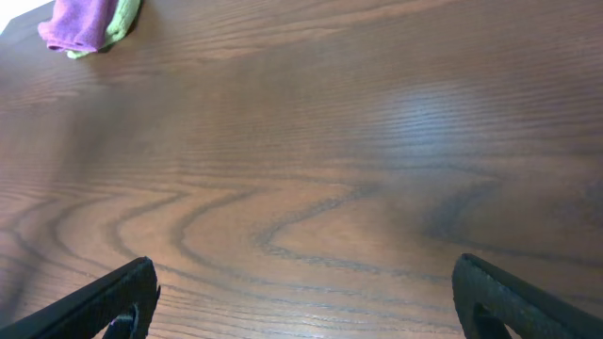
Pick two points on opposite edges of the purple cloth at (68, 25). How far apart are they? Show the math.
True size: about 11.5 cm
Endpoints: (39, 25), (106, 25)
Apparent size = 106 - 39 = 67 px
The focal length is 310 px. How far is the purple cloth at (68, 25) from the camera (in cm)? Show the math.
Depth = focal length * true size / apparent size = 310 * 11.5 / 67 = 53.2 cm
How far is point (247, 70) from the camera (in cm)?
35.4
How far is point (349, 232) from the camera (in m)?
0.233
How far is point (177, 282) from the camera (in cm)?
27.4
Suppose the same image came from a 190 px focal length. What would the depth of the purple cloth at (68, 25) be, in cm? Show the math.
Depth = focal length * true size / apparent size = 190 * 11.5 / 67 = 32.6 cm
